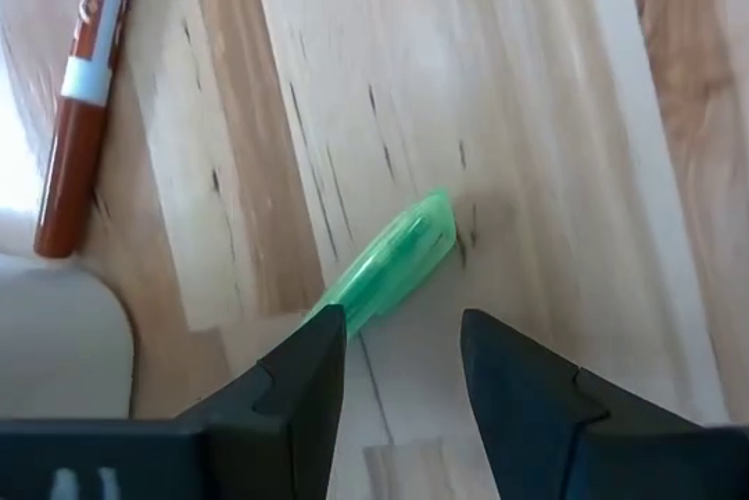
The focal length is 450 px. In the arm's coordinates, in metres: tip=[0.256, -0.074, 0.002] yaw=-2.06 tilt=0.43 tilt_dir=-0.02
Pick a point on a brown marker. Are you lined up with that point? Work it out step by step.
Brown marker: pixel (82, 99)
Where the gripper would land: (413, 331)
Gap right in the image ≈ -0.091 m
Gap up in the image ≈ 0.063 m
Image right, in the arm's axes = (cos(yaw), sin(yaw)) = (cos(-2.06), sin(-2.06)) = (-0.470, -0.883)
Image up, in the arm's axes = (-sin(yaw), cos(yaw)) = (0.883, -0.470)
Move = gap right × image right + gap up × image up = -0.091 × (-0.470, -0.883) + 0.063 × (0.883, -0.470) = (0.098, 0.051) m
Target = tip + move = (0.256, -0.074) + (0.098, 0.051) = (0.354, -0.023) m
Length of the move = √(0.098² + 0.051²) = 0.110 m
Lined up (within 0.02 m)? 0.110 ≥ 0.02, so no
